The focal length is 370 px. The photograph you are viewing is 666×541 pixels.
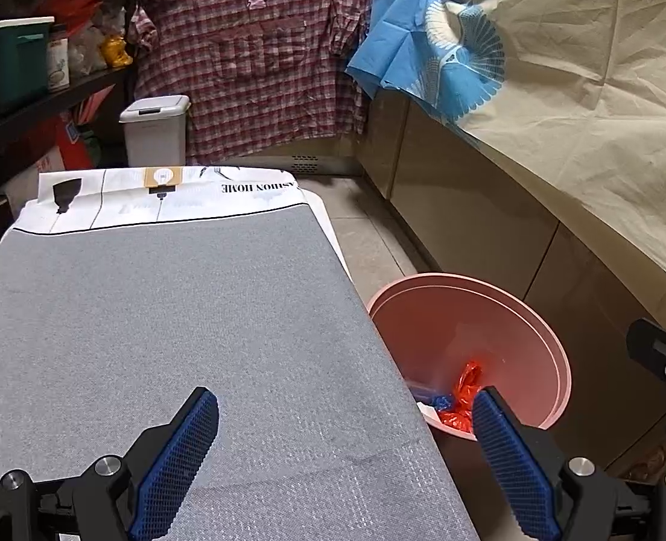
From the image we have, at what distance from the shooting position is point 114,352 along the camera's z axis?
263mm

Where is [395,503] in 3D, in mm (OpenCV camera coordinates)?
(37, 140, 189)

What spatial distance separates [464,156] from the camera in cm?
68.1

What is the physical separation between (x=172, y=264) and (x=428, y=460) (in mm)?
308

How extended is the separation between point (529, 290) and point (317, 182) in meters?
0.98

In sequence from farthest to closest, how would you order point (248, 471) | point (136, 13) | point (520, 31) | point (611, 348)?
point (136, 13)
point (520, 31)
point (611, 348)
point (248, 471)

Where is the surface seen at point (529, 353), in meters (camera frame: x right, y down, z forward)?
(0.252, 0.104, 0.419)

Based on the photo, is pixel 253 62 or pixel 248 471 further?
pixel 253 62

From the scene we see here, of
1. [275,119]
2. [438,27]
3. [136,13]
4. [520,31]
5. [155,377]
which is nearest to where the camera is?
[155,377]

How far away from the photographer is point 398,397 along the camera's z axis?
0.826 feet

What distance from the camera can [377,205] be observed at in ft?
4.15

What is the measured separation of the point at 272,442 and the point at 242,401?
3.9 cm

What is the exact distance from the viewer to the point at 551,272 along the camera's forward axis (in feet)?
1.56

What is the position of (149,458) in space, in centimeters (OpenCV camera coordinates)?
(-4.3, 4.3, 7.1)

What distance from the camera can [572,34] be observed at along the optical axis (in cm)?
32.9

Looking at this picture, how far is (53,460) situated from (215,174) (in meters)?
0.44

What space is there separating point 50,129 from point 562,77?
0.97 meters

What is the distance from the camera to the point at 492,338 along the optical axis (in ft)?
1.55

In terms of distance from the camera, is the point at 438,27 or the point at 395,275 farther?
the point at 395,275

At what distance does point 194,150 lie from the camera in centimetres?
117.1

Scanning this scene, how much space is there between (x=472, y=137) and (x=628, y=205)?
11.90 inches

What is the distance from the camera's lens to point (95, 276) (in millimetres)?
337

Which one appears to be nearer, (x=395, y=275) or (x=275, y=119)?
(x=395, y=275)
